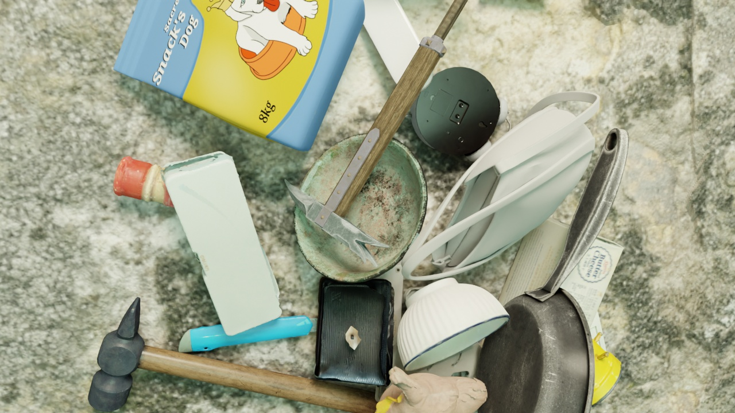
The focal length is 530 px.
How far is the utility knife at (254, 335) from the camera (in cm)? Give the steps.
Opposite edges: (179, 343), (315, 322)
Real span parallel to the image plane ≈ 15.9 cm
Apparent span = √((315 - 179)² + (343 - 322)²) = 138 px
Depth = focal length · real span / apparent span = 530 · 15.9 / 138 = 61.1 cm
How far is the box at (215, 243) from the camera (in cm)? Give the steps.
Opposite edges: (193, 157), (252, 328)
Real span parallel to the image plane ≈ 18.5 cm
Apparent span = √((252 - 193)² + (328 - 157)²) = 181 px
Depth = focal length · real span / apparent span = 530 · 18.5 / 181 = 54.2 cm
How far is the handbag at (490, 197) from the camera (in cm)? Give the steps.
Opposite edges: (406, 278), (599, 96)
Real span parallel to the image plane ≈ 25.9 cm
Apparent span = √((599 - 406)² + (278 - 96)²) = 265 px
Depth = focal length · real span / apparent span = 530 · 25.9 / 265 = 51.8 cm
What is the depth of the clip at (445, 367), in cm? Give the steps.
Opposite edges: (397, 342), (481, 342)
Real span parallel to the image plane ≈ 9.8 cm
Apparent span = 481 - 397 = 84 px
Depth = focal length · real span / apparent span = 530 · 9.8 / 84 = 61.8 cm
